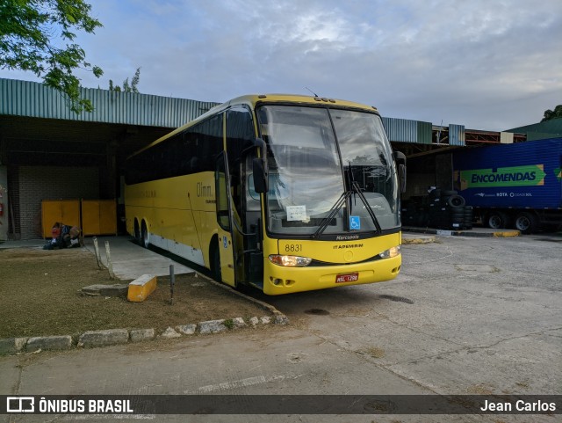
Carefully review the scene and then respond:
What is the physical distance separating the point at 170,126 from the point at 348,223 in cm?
1051

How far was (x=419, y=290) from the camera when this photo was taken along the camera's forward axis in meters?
8.55

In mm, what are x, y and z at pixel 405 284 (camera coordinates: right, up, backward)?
(2676, -1569, -9141)

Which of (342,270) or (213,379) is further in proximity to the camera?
(342,270)

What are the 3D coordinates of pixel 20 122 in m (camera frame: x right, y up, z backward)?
(-10.22, 3.48, -16.66)

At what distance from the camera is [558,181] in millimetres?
17984

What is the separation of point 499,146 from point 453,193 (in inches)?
137

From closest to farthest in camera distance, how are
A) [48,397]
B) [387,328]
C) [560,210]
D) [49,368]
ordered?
[48,397] < [49,368] < [387,328] < [560,210]

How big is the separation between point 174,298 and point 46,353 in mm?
2327

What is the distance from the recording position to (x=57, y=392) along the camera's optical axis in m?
4.12

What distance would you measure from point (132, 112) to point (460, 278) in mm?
11490

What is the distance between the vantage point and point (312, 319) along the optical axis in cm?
659

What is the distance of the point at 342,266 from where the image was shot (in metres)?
6.52

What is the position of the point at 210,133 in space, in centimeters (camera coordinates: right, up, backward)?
(-145, 161, -872)

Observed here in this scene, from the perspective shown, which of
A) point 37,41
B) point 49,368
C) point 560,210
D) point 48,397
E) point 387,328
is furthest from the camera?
point 560,210

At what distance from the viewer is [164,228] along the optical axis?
12.3 meters

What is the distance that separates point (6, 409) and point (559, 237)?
67.0ft

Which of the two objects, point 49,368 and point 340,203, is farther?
point 340,203

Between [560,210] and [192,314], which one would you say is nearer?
[192,314]

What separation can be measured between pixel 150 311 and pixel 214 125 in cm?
392

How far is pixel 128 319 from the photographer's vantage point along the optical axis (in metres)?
6.07

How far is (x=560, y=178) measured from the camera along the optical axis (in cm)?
1791

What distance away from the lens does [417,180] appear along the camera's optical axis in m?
28.3
